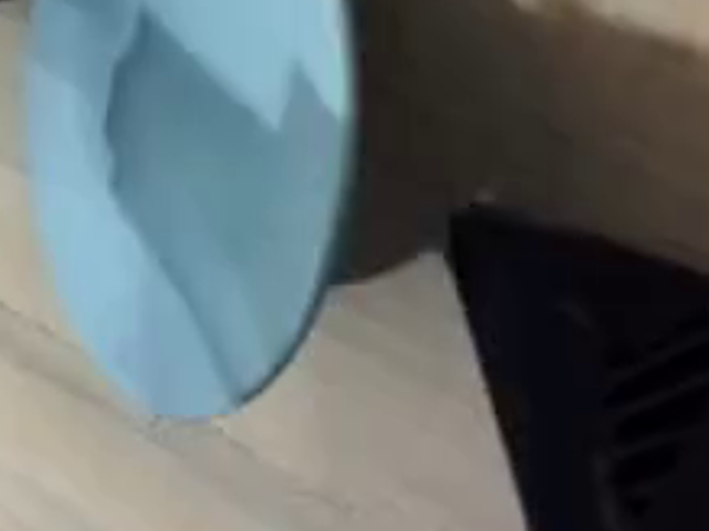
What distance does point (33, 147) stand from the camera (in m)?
0.256

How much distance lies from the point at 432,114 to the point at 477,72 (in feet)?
0.044

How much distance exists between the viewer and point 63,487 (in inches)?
13.77

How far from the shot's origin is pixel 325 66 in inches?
6.86

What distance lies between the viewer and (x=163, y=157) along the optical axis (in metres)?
0.219

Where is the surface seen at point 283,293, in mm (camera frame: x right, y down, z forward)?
(-11, 4, 187)

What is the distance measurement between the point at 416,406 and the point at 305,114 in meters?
0.098

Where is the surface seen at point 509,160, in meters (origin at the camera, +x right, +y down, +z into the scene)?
(0.027, -0.019, 0.219)

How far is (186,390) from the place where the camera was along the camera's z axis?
0.701 ft

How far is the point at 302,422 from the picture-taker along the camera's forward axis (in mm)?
281

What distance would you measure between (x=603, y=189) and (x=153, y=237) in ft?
0.267

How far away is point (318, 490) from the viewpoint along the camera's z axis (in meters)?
0.290

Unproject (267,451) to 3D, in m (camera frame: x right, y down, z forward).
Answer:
(-0.022, 0.045, 0.293)

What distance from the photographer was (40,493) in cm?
35.9

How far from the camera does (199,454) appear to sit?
1.007 feet

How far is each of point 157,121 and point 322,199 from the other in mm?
55

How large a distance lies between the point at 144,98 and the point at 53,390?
0.133m

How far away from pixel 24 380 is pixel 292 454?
0.304 ft
